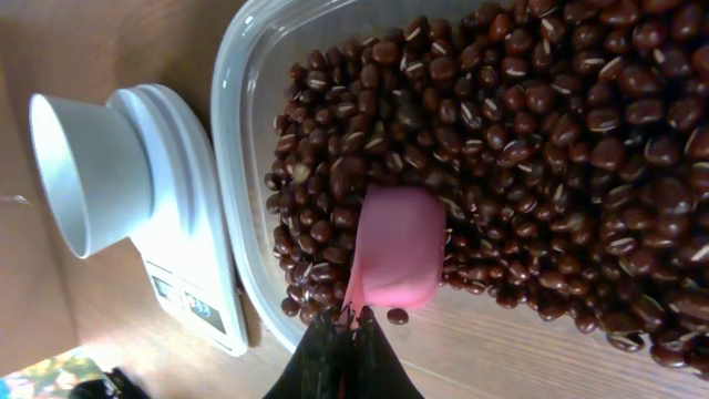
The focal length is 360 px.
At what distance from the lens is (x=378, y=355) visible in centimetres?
6.9

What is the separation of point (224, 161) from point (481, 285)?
0.319 ft

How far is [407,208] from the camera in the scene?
0.10 meters

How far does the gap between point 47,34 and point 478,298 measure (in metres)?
0.69

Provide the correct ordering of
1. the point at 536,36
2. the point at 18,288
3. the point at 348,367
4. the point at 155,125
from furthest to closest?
the point at 18,288, the point at 155,125, the point at 536,36, the point at 348,367

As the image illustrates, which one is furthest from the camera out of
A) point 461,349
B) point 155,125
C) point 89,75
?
point 89,75

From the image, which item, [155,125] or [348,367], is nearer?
[348,367]

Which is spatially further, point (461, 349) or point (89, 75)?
point (89, 75)

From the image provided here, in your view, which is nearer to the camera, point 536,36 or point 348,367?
point 348,367

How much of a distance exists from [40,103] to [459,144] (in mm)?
298

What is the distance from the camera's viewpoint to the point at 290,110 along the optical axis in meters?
0.13

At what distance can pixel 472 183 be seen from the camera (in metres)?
0.10

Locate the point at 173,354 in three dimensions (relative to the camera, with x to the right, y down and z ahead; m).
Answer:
(-0.220, 0.192, 0.442)

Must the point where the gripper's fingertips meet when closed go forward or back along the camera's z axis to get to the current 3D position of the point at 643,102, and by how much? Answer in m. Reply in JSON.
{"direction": "back", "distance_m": 0.021}

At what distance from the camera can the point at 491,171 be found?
10.2 cm

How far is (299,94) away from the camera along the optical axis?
12.7 cm

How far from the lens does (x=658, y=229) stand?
76 mm

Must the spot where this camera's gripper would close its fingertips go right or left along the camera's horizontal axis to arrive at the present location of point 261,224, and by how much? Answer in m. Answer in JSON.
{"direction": "left", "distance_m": 0.033}

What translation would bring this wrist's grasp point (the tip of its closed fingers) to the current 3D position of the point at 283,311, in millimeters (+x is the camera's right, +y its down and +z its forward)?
(-24, 6, 33)

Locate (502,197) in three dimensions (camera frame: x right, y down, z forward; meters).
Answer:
(0.043, 0.000, 0.102)

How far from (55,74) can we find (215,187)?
1.558 feet

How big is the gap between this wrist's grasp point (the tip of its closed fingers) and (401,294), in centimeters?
1.8

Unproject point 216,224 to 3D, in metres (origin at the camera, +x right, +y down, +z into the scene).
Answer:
(-0.100, 0.019, 0.266)

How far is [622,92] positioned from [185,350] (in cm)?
46.0

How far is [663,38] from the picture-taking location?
0.07 meters

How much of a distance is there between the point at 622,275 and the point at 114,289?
66.4 cm

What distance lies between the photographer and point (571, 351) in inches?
5.35
